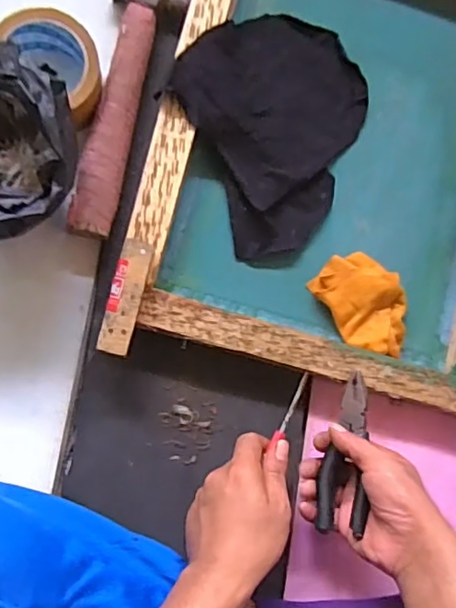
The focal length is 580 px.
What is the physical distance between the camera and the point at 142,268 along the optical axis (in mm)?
529

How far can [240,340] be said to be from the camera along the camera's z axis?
21.41 inches

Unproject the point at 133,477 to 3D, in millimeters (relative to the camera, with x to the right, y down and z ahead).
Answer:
(-89, 166, 537)

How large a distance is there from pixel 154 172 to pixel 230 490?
0.30 metres

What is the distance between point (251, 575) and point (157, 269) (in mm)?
286

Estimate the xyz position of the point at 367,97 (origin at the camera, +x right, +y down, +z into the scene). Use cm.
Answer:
(14.3, -20.7, 61.7)

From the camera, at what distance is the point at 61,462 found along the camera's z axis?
1.787 feet

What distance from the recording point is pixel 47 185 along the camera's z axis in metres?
0.48

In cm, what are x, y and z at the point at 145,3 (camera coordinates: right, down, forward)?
(-7.8, -28.2, 59.2)

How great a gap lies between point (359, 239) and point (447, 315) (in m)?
0.12

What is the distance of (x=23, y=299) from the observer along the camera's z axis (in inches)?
22.26

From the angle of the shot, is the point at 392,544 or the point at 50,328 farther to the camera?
the point at 50,328

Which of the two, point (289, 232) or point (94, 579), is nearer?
point (94, 579)

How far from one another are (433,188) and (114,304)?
350 mm

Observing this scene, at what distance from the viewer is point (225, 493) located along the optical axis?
0.47 metres

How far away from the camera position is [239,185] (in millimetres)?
582

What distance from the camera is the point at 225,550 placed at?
0.44 meters

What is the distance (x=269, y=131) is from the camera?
0.59 metres

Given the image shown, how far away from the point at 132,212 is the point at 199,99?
4.85 inches

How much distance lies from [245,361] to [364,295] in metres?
0.13
